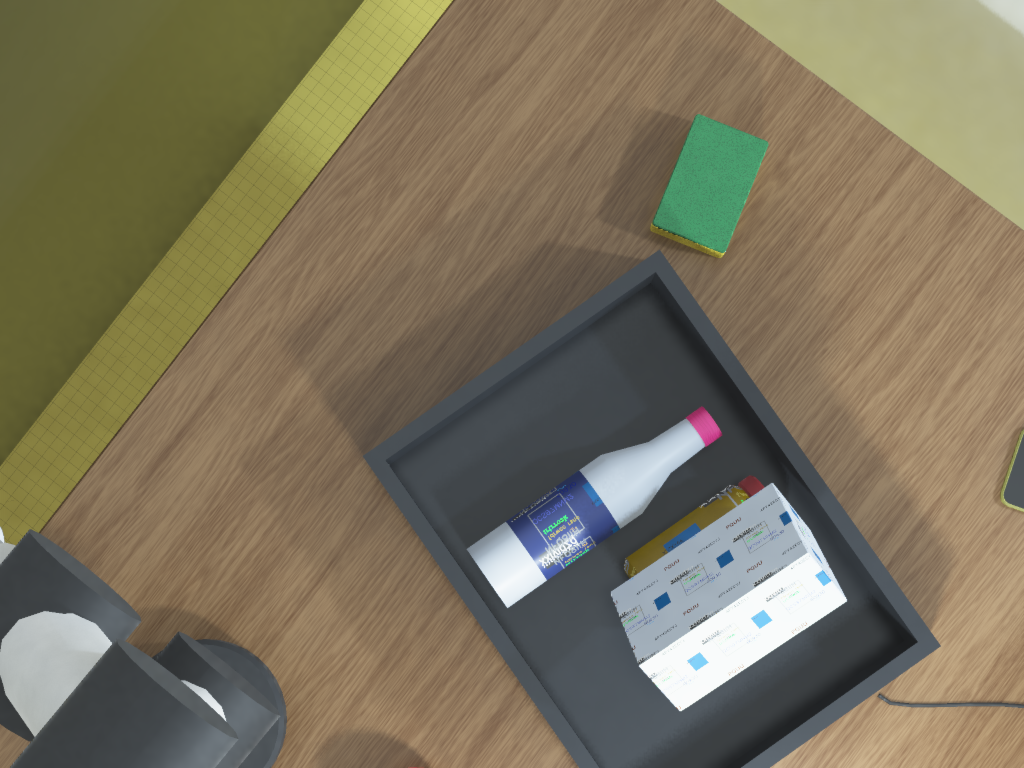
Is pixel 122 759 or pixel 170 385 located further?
pixel 170 385

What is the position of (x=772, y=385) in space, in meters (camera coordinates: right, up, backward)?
(0.223, -0.001, -2.163)

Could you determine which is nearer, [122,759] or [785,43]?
[122,759]

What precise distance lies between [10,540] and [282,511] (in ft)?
3.212

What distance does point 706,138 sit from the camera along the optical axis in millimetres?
2142

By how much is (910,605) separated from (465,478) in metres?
0.389

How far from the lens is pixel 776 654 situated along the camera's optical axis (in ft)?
7.021

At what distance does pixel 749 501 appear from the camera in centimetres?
203.7

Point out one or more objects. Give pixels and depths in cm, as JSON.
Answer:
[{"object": "box", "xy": [726, 597], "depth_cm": 197.4}]

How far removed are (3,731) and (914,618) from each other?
77.0 centimetres

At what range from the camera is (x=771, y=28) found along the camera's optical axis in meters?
2.854

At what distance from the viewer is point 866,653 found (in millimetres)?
2140

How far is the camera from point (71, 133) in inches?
92.33

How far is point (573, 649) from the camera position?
2.140 meters

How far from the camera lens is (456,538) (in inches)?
84.56

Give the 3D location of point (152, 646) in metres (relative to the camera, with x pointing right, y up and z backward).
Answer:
(-0.305, -0.223, -2.142)

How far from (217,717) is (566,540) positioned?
481 mm

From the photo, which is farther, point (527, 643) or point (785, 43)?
point (785, 43)
